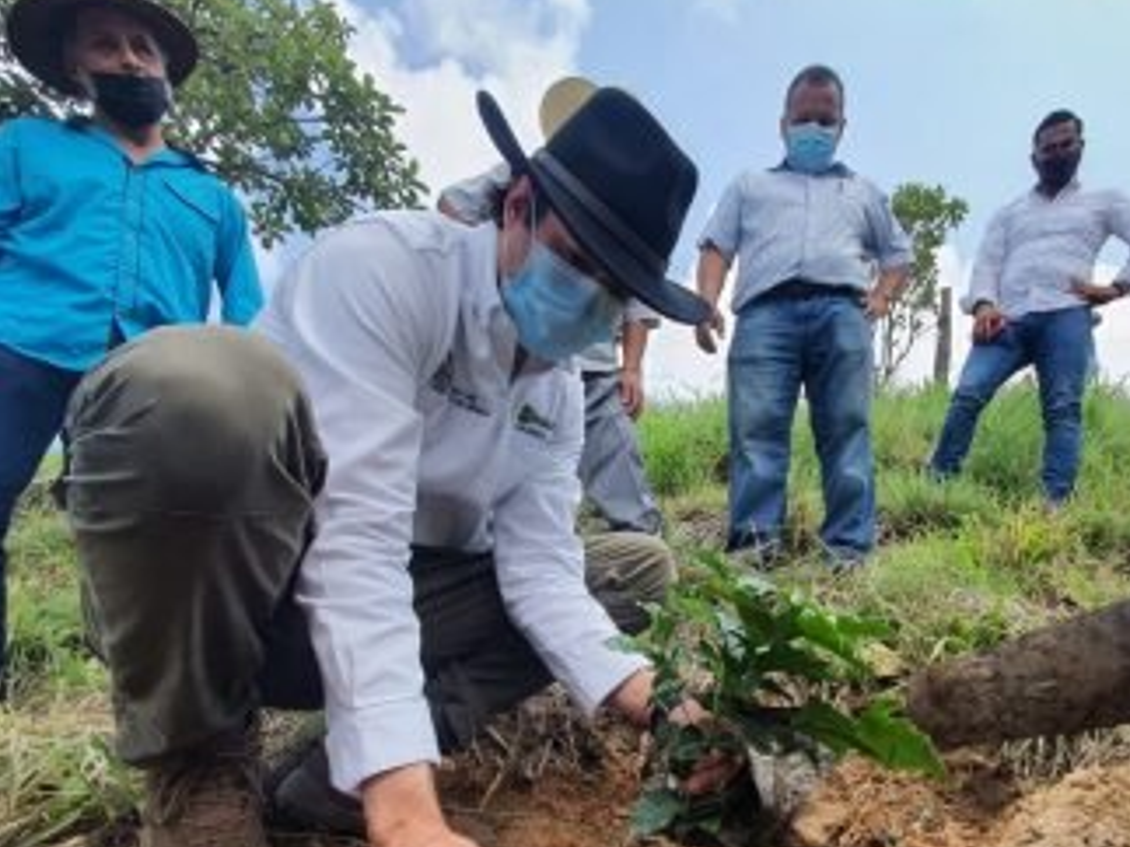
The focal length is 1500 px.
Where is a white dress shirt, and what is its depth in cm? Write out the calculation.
Pixel: (432, 470)
Opposite edges: (397, 211), (439, 750)
Size in the image = √((439 − 397)² + (750 − 211)²) = 541 px
Actual size ≈ 67.1 cm
Distance from the camera = focal length × actual size ÷ size in the image = 1500 × 67.1 ÷ 541 = 186.0 cm
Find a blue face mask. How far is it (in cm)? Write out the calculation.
Pixel: (558, 306)
Opposite edges: (519, 271), (599, 344)
Size in the image = √((599 − 519)² + (344 − 271)²) = 108 px
Actual size ≈ 14.1 cm
Distance from the camera = focal length × actual size ÷ size in the image = 1500 × 14.1 ÷ 108 = 195.8 cm
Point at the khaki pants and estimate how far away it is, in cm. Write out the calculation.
Pixel: (239, 544)
Opposite edges: (71, 474), (547, 677)
Size in the image = √((547 − 71)² + (677 − 474)²) = 517 px
Actual size ≈ 56.5 cm
Distance from the camera = focal length × actual size ÷ size in the image = 1500 × 56.5 ÷ 517 = 163.9 cm
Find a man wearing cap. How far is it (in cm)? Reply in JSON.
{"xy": [376, 530], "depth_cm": 171.3}
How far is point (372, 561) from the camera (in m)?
1.693
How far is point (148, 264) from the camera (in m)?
2.750
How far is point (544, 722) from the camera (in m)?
2.290
